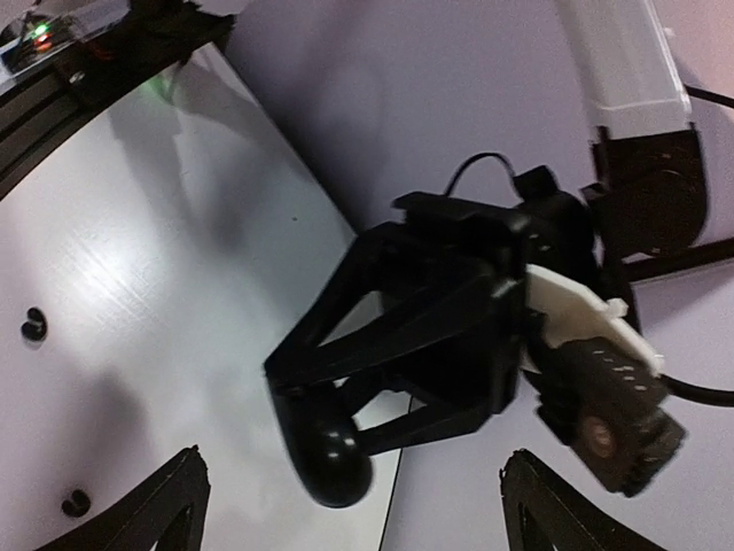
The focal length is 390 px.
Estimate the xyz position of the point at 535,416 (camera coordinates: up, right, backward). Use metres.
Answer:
(-0.252, 0.321, -0.629)

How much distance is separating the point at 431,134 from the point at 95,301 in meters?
0.524

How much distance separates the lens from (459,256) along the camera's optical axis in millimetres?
133

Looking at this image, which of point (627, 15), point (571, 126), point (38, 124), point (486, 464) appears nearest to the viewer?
point (627, 15)

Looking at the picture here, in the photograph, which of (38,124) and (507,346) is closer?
(507,346)

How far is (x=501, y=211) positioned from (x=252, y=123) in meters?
0.494

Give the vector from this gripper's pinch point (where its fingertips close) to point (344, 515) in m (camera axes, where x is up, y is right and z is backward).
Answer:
(-0.308, -0.019, -0.422)

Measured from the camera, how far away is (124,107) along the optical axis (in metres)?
0.355

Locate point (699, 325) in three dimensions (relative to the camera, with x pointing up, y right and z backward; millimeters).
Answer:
(-93, 647, -543)

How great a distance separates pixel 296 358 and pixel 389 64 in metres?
0.526

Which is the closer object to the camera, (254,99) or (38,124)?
(38,124)

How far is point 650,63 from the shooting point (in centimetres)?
13.7

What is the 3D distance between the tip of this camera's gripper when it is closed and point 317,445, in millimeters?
19

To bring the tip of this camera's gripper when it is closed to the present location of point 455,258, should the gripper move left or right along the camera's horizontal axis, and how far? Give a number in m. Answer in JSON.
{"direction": "right", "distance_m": 0.033}

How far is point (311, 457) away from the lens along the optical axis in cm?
10.7

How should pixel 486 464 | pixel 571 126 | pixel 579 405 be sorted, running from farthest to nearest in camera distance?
pixel 486 464 > pixel 571 126 > pixel 579 405

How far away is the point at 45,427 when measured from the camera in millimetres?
233

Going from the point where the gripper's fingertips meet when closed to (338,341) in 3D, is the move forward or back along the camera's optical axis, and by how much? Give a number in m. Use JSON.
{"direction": "forward", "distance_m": 0.032}

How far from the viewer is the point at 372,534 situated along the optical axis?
0.557m

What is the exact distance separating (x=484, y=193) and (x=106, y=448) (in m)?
0.653

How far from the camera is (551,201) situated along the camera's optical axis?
0.197 meters

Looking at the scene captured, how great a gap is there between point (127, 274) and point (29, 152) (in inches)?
6.13

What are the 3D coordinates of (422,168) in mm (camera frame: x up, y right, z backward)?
(184, 112, -647)

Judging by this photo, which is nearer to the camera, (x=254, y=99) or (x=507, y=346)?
(x=507, y=346)

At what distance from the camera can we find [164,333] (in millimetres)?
358

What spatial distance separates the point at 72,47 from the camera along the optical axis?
0.962ft

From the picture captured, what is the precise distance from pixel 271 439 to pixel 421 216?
1.266ft
